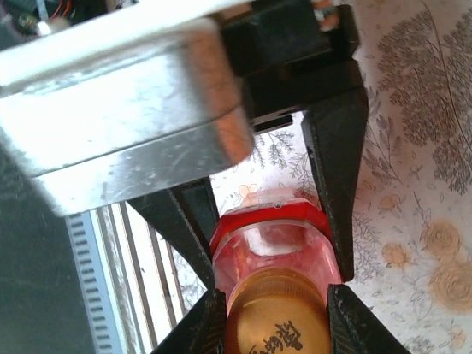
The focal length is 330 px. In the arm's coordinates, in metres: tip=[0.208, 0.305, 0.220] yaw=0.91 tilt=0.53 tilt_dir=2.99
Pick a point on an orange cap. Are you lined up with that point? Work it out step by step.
Orange cap: pixel (277, 333)
Spot straight below the gripper: (275, 302)
Error right in the picture ≈ 0.002 m
Error up in the picture ≈ -0.006 m
Picture right, in the arm's axes = (cos(yaw), sin(yaw)) = (cos(0.91), sin(0.91)) = (0.614, 0.790)
Picture up, in the arm's axes = (-sin(yaw), cos(yaw)) = (-0.790, 0.614)
Move = error right × picture right + error up × picture up = 0.002 × (0.614, 0.790) + (-0.006) × (-0.790, 0.614) = (0.006, -0.002) m
New position = tip + move = (0.208, 0.305) + (0.006, -0.002) = (0.214, 0.303) m
Length of the move = √(0.006² + (-0.002)²) = 0.006 m
Lined up (within 0.02 m)? 0.006 < 0.02, so yes
